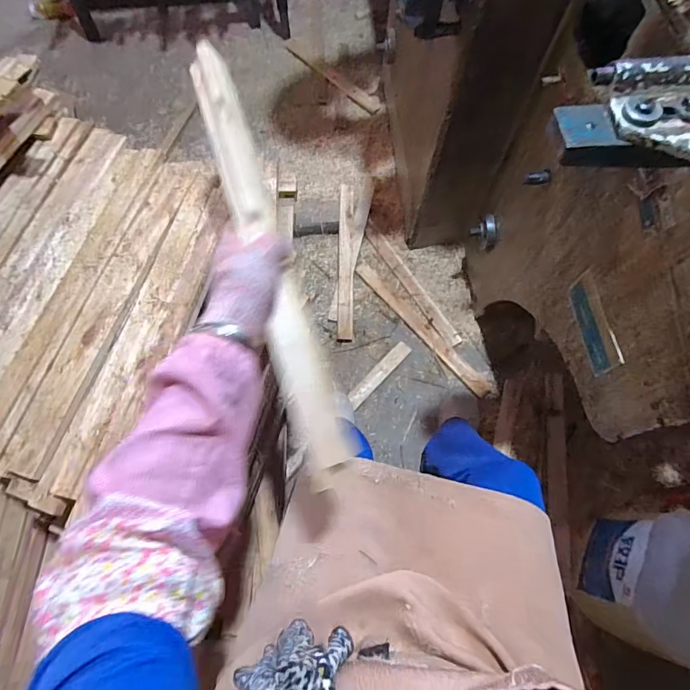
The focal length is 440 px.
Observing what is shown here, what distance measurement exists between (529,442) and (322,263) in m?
0.720

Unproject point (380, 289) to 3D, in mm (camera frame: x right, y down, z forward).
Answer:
(98, -158, 1248)

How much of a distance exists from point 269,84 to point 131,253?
1.136 metres

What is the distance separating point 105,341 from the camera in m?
0.580

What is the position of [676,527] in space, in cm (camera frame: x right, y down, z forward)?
(58.9, 32.2, 82.7)

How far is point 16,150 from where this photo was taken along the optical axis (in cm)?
69.9

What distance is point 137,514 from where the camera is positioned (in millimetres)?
312

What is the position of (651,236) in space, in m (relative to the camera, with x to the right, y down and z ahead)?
(0.388, -0.139, 0.568)

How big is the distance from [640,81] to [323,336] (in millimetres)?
868

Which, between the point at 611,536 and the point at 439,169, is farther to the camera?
the point at 439,169

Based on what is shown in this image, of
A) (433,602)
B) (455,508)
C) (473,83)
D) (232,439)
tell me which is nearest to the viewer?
(232,439)

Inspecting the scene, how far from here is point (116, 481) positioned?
330mm

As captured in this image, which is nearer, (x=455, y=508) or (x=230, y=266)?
(x=230, y=266)

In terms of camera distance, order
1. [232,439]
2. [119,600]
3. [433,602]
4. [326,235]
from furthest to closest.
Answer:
[326,235]
[433,602]
[232,439]
[119,600]

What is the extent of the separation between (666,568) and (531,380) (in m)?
0.469

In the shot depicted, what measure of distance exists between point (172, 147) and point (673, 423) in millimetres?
1478

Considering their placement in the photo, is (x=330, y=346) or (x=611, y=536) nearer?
(x=611, y=536)

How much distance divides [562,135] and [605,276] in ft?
1.017

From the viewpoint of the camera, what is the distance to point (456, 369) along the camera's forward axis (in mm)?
1166

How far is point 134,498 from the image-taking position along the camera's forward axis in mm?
315

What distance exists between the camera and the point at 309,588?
0.536 m

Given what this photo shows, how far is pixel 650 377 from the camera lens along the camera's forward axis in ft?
1.956

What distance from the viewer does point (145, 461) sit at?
0.341 m
